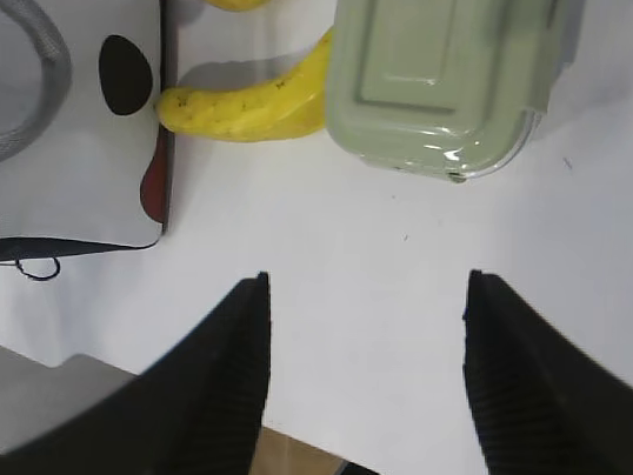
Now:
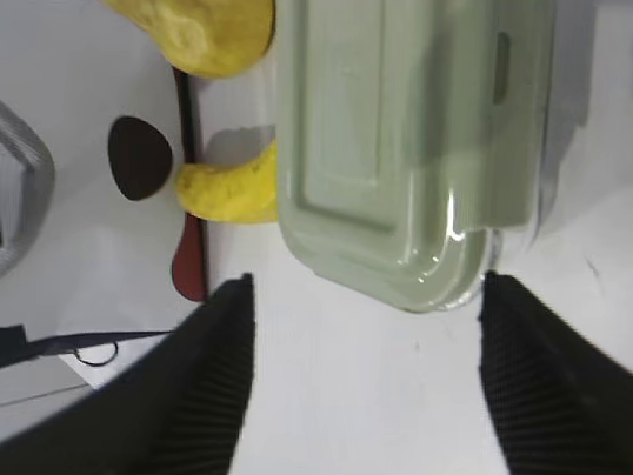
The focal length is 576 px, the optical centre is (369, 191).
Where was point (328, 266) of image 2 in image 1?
[383, 146]
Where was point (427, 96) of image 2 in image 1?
[498, 12]
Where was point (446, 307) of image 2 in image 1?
[487, 170]
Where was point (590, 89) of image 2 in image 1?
[577, 37]
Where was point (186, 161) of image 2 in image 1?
[164, 88]
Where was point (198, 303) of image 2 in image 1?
[158, 227]
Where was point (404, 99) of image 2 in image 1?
[477, 13]
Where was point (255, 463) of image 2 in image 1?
hidden
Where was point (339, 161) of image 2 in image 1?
[405, 62]
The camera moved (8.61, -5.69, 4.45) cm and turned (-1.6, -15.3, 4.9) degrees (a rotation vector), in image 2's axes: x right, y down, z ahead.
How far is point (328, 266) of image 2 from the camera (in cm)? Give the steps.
In image 1: (383, 146)
Lens distortion: small
Without the rotation = (383, 146) rotated by (1.6, 15.3, -4.9) degrees = (537, 120)
Shift in x = 537 - 328 = 209 px
Pixels from centre = 537 - 369 = 168 px
Depth = (focal length × move right - pixels from centre × move ahead) / shift = (576 × 8.61 - 168 × 4.45) / 209 = (4959.36 - 747.6) / 209 = 4211.76 / 209 = 20.2 cm
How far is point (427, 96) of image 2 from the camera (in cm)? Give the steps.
In image 1: (498, 12)
Lens distortion: small
Without the rotation = (498, 12) rotated by (1.6, 15.3, -4.9) degrees = (657, -44)
Shift in x = 657 - 427 = 230 px
Pixels from centre = 657 - 369 = 288 px
Depth = (focal length × move right - pixels from centre × move ahead) / shift = (576 × 8.61 - 288 × 4.45) / 230 = (4959.36 - 1281.6) / 230 = 3677.76 / 230 = 16.0 cm
